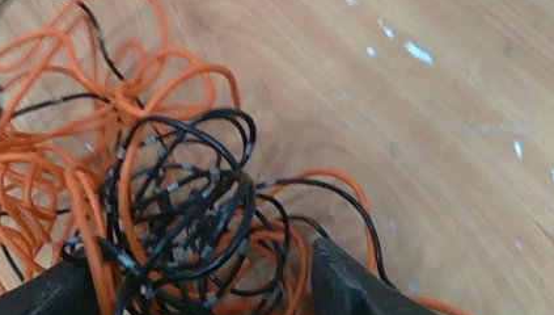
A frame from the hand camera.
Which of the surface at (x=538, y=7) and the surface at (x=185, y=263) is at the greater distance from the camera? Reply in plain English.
Farther: the surface at (x=538, y=7)
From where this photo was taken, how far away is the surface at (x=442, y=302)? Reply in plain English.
14.3 cm.
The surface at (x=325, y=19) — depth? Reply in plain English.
It's 17.4 cm away.
